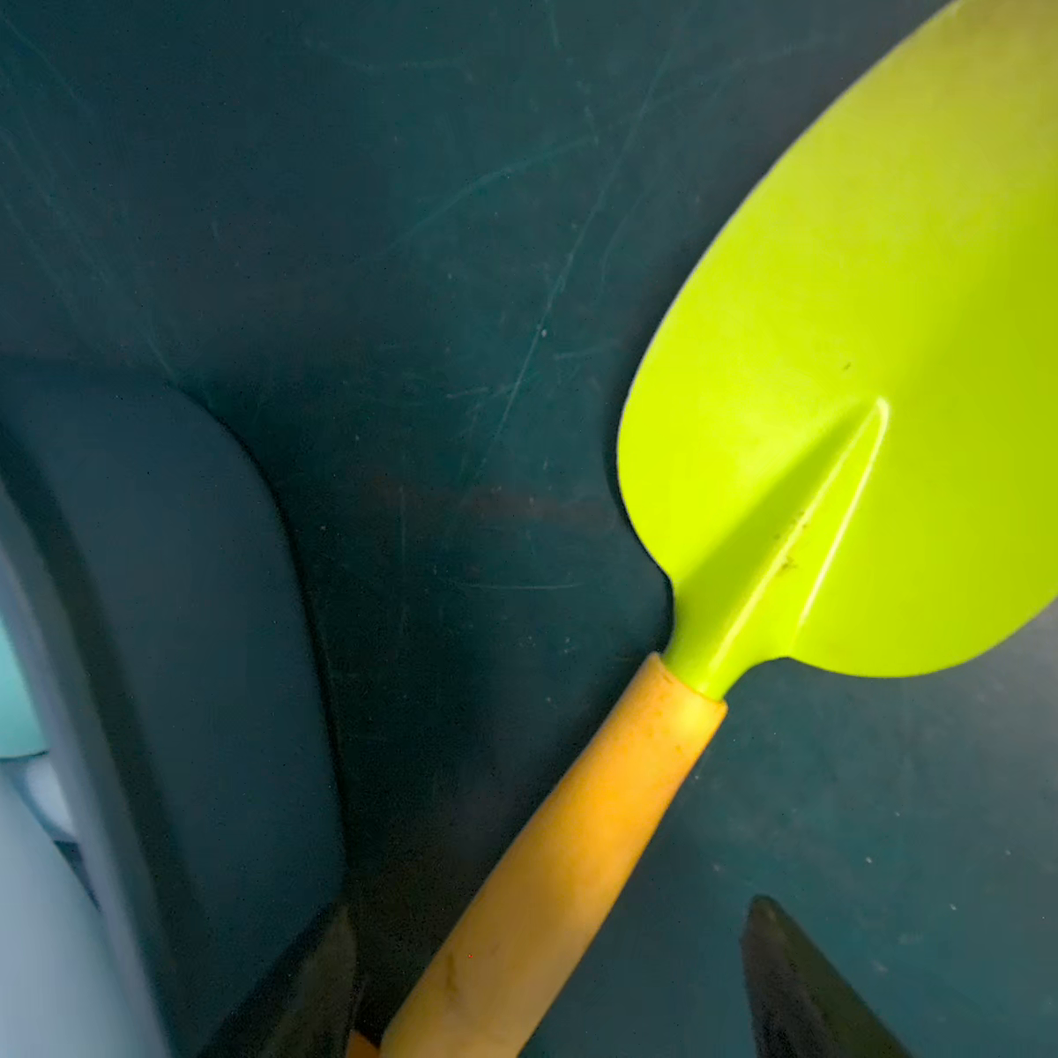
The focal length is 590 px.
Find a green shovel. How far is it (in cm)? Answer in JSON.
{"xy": [994, 367], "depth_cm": 9.2}
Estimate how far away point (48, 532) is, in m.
0.08
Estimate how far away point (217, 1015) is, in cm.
9.1
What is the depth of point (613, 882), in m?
0.11
